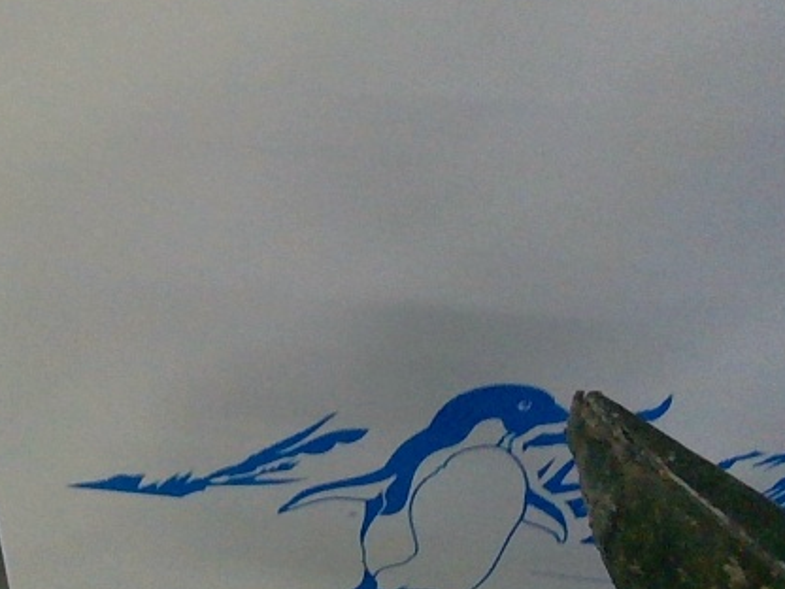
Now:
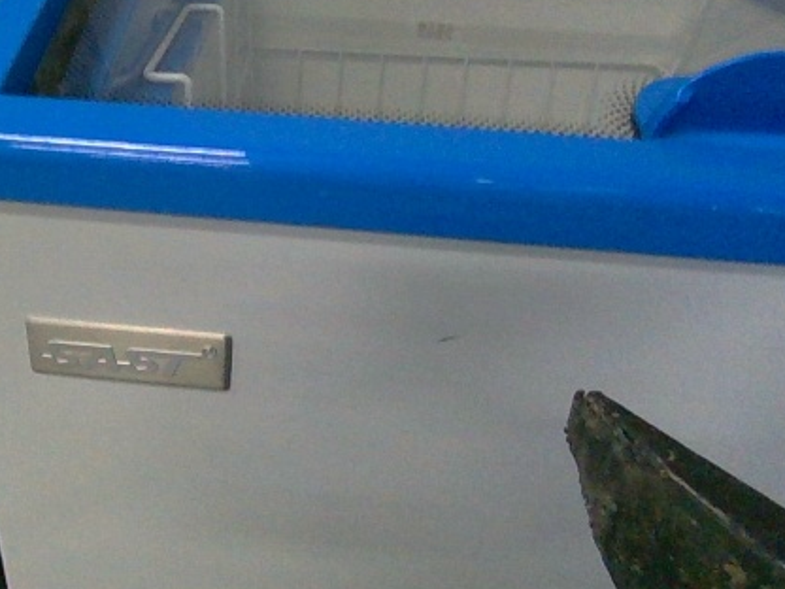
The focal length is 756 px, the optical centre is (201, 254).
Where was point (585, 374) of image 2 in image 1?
[592, 376]
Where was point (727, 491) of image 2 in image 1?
on the gripper
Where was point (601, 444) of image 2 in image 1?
on the gripper
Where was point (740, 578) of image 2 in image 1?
on the gripper
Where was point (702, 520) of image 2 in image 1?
on the gripper
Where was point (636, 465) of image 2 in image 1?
on the gripper
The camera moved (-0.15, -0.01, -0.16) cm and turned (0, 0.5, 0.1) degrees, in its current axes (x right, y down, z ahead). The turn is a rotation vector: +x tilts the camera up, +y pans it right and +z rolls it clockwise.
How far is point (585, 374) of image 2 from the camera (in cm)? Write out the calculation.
Same point in image 1: (592, 376)
Lens distortion: small
With the camera's turn undone = (592, 376) rotated by (0, -0.5, -0.1) degrees = (584, 375)
Shift in x = 584 − 585 = -1 px, too small to triangulate
Estimated depth ≈ 24.9 cm
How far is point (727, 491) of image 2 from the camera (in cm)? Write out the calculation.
Same point in image 1: it moves with the camera, so can't triangulate
Estimated depth ≈ 7.8 cm
